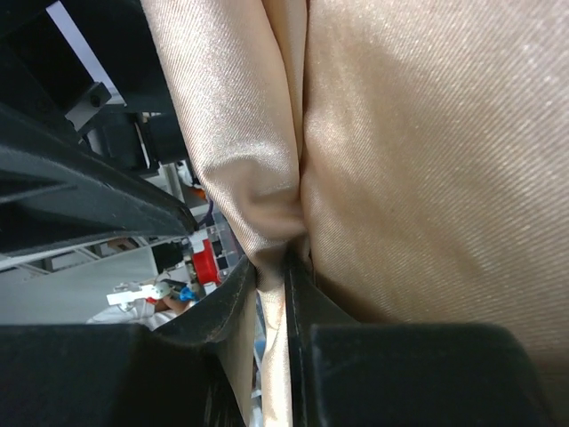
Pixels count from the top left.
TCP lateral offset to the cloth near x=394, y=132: right: 0.026 m
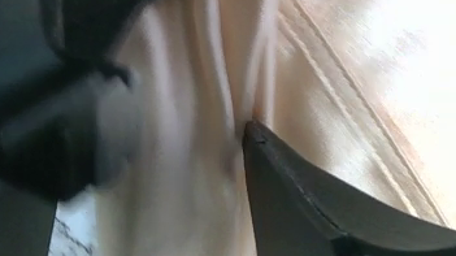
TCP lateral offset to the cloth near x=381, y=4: right: 0.065 m
